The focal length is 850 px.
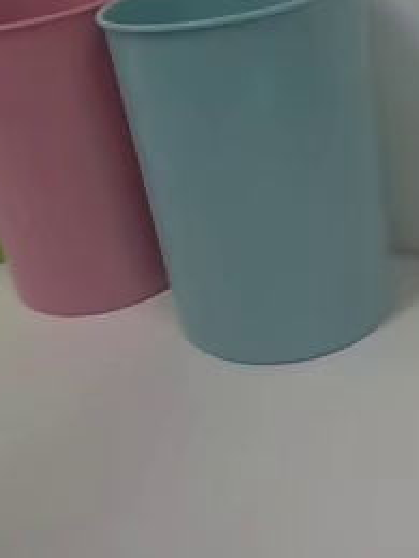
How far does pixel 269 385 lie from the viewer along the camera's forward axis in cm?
51.8

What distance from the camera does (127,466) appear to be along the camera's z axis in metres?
0.477

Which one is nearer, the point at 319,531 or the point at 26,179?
the point at 319,531

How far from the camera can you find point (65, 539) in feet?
1.436

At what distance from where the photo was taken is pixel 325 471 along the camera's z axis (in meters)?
0.446

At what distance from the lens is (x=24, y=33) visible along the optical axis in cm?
51.6

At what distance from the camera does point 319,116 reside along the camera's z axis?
18.23 inches

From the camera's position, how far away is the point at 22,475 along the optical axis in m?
0.487

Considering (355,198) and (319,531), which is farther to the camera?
(355,198)

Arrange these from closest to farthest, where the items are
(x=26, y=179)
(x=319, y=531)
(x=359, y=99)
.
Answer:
(x=319, y=531), (x=359, y=99), (x=26, y=179)

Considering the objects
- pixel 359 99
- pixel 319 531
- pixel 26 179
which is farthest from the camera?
pixel 26 179

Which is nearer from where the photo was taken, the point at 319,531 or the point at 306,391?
the point at 319,531

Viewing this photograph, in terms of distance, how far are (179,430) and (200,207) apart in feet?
0.426

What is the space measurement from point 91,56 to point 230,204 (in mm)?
144

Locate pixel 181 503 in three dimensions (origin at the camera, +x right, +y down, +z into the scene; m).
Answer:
(-0.015, 0.115, 0.446)

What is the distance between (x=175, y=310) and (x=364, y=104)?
0.689 ft

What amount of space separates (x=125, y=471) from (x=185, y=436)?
1.57 inches

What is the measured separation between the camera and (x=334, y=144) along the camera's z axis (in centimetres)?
47.6

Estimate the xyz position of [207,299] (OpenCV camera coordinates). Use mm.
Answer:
(-1, 12, 533)

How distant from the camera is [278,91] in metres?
0.447

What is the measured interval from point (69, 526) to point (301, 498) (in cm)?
12.0

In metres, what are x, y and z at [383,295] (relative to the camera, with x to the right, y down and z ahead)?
(0.112, 0.010, 0.551)

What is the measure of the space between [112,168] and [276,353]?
0.556 feet
